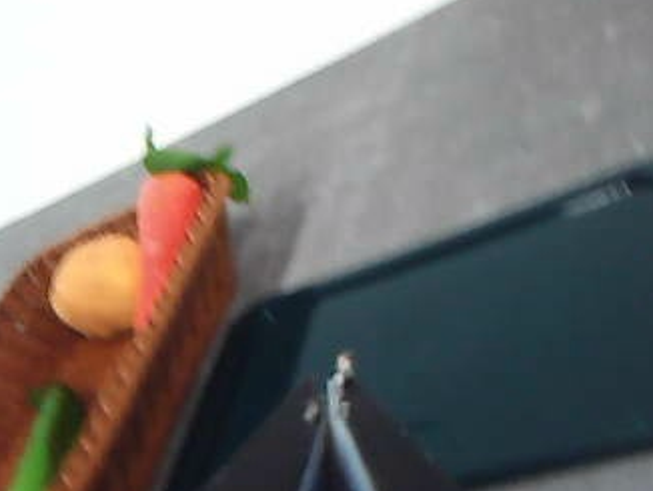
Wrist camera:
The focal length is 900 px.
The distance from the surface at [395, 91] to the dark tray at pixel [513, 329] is 31.9 centimetres.
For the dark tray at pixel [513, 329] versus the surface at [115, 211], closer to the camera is the dark tray at pixel [513, 329].
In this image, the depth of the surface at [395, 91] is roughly 67.3 centimetres.
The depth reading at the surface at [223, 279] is 55.6 centimetres.
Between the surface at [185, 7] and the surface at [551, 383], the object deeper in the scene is the surface at [185, 7].
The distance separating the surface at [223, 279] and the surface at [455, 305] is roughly 17.7 centimetres.
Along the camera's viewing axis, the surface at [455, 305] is 43.2 centimetres out.
